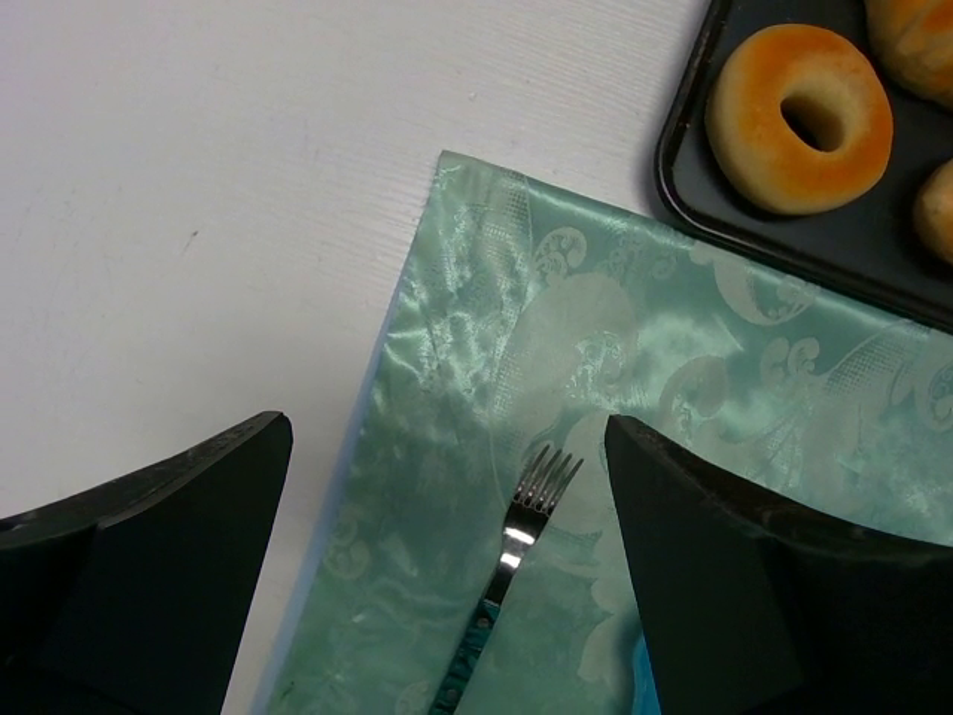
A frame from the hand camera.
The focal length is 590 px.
Input: which way to nudge the arm for the tray at [858, 249], left or right
Output: Right.
Input: How far is it, along the gripper's heading, from the fingertips to the tray at [858, 249]? Round it.
Output: 0.17 meters.
Input: The donut at [792, 75] closer than 0.1 meters to the fingertips? Answer yes or no.
Output: No.
Input: The fork at [544, 480] — how far ahead of the fingertips along the approach axis? Round it.
Output: 0.08 meters.
Input: How far apart sideways are the gripper tips and the fork at [544, 480], and in what direction? Round it.
Output: 0.05 meters to the right.
